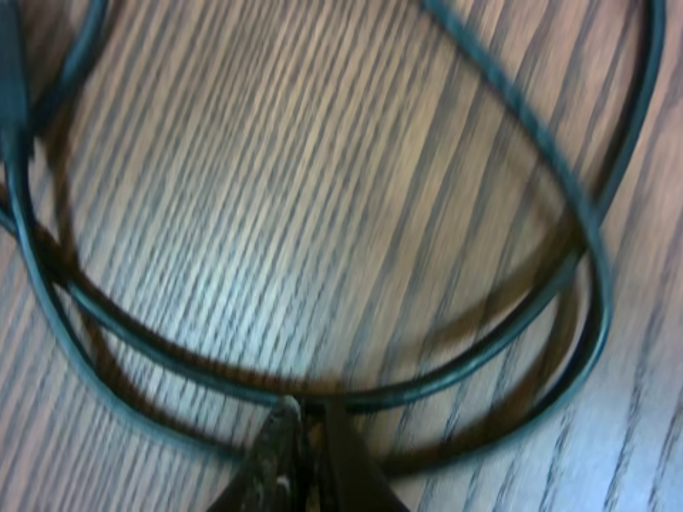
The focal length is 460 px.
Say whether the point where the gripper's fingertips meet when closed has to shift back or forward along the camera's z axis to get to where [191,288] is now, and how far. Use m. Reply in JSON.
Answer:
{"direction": "forward", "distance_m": 0.017}

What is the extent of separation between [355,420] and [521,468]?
0.129ft

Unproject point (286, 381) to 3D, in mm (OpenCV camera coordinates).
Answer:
(-13, 30, 110)

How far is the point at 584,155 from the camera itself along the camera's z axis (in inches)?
4.44

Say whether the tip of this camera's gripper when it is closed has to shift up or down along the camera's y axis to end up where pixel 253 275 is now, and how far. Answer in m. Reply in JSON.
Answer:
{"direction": "up", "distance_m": 0.030}

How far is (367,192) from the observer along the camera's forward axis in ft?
0.37

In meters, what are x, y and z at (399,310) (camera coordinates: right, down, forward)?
(0.014, 0.013, 0.111)

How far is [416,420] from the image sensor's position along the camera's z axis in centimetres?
10.9

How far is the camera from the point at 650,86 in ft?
0.37

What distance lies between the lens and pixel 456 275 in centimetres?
11.1

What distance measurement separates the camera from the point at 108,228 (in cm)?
11.4

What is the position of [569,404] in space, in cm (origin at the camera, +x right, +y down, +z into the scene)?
(5.2, 3.4, 10.8)

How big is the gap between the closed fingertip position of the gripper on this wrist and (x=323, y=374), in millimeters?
16

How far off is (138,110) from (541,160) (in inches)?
3.99

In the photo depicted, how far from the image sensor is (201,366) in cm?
11.0

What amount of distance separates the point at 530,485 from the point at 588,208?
65 millimetres

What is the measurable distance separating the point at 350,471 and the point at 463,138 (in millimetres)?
82

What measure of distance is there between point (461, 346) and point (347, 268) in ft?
0.11

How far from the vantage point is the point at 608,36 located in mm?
115

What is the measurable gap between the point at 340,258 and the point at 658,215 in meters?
0.07

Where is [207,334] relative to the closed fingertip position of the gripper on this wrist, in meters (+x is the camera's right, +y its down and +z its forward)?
(-0.028, -0.015, 0.016)

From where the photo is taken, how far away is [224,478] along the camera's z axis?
0.11 meters
